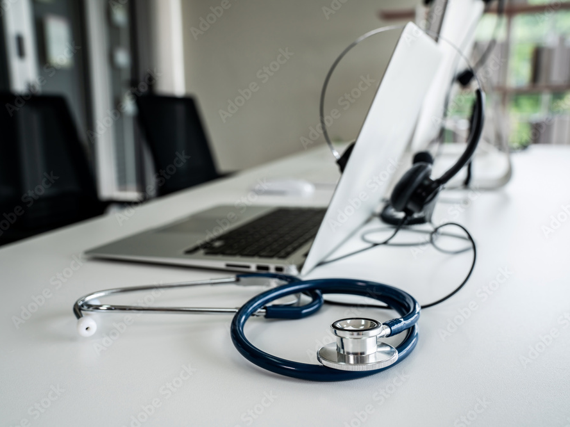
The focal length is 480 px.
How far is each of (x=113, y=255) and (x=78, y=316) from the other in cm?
21

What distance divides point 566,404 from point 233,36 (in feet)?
13.5

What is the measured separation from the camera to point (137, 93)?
4080mm

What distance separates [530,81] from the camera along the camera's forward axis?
311 centimetres

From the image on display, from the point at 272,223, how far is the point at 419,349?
439 mm

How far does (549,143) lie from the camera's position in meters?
3.13

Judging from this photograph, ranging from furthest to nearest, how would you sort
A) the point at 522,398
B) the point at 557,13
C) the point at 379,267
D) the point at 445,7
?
1. the point at 557,13
2. the point at 445,7
3. the point at 379,267
4. the point at 522,398

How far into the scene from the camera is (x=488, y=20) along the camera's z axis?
334 centimetres

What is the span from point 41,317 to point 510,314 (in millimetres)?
443

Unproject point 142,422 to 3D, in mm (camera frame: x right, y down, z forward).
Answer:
(-88, 129, 297)

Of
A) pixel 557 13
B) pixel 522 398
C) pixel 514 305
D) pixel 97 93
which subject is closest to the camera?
pixel 522 398

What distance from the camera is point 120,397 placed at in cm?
32

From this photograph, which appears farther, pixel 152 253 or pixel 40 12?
pixel 40 12

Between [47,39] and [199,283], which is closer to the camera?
[199,283]

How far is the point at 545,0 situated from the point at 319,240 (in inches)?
133

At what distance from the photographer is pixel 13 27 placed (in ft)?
9.71

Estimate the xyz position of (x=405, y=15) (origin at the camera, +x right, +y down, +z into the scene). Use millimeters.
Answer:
(838, -1382, 3324)

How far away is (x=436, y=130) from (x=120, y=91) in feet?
10.5

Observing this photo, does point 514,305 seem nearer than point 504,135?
Yes

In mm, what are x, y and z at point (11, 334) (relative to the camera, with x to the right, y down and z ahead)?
(-242, 107, 428)

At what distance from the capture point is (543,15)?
307cm

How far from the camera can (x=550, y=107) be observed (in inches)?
125

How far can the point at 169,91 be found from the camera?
4.24 metres
